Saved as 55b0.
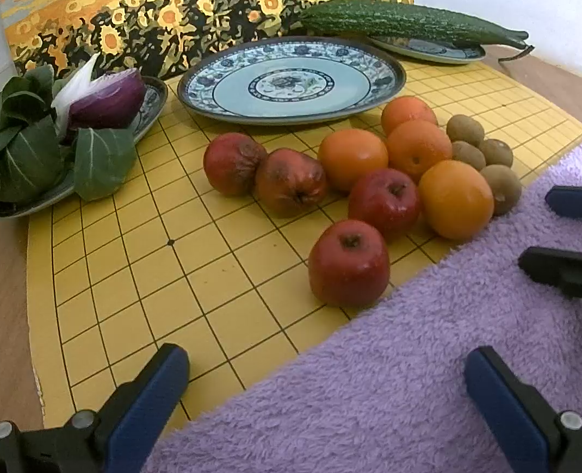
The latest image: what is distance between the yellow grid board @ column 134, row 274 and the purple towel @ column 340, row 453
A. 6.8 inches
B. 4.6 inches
B. 4.6 inches

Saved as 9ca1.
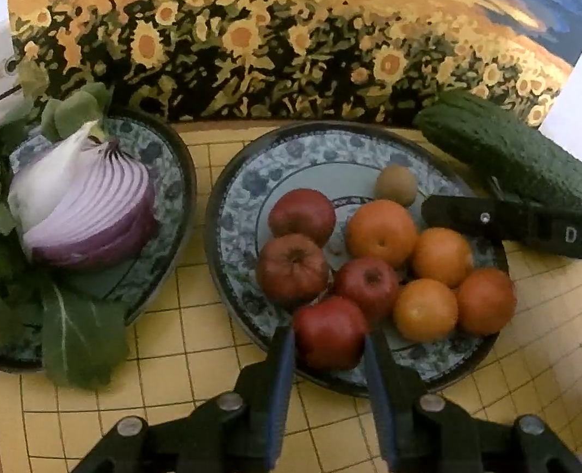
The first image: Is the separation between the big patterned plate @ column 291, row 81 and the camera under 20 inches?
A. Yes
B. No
A. Yes

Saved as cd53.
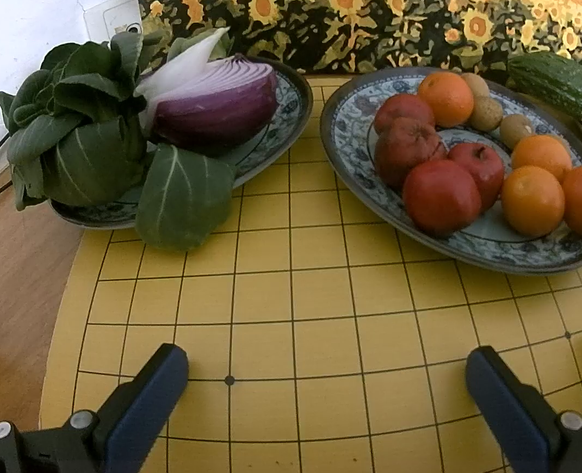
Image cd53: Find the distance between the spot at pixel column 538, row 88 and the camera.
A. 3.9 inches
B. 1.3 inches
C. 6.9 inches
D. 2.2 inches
C. 6.9 inches

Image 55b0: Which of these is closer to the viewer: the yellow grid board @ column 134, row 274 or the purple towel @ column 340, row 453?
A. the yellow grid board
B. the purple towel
B. the purple towel

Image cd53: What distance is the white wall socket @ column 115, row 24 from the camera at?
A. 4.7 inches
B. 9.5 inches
B. 9.5 inches

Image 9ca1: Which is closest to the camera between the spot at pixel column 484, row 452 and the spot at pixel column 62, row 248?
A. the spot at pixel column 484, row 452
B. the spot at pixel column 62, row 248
A. the spot at pixel column 484, row 452

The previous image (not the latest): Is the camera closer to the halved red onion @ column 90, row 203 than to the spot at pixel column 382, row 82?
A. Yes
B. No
A. Yes

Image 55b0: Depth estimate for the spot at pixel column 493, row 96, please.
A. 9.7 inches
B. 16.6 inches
A. 9.7 inches

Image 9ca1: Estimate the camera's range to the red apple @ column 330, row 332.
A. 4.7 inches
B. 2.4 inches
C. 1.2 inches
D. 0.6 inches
A. 4.7 inches

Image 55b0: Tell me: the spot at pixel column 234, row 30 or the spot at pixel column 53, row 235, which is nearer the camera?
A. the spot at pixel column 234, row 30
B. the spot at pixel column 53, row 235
B. the spot at pixel column 53, row 235

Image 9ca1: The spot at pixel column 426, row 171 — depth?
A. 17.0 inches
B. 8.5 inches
B. 8.5 inches

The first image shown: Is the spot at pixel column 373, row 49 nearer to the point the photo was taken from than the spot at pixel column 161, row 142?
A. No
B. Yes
A. No

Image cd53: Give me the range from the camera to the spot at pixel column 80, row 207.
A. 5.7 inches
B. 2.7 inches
A. 5.7 inches

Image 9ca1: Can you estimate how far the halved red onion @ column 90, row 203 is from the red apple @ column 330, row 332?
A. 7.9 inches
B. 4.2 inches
B. 4.2 inches

